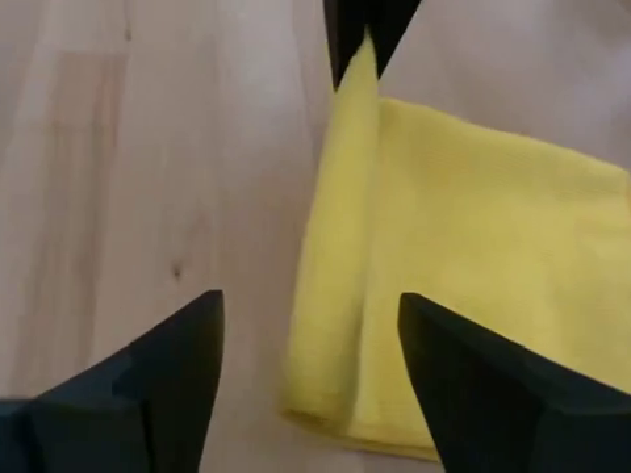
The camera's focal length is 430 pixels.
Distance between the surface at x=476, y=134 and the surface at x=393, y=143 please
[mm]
46
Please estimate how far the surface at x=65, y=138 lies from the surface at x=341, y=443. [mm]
176
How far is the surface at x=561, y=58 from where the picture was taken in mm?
304
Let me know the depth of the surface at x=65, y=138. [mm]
188
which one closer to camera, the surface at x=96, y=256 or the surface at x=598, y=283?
surface at x=96, y=256
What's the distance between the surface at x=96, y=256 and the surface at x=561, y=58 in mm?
319
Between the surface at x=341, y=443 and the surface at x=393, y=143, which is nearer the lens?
surface at x=341, y=443
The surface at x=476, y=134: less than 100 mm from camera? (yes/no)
no
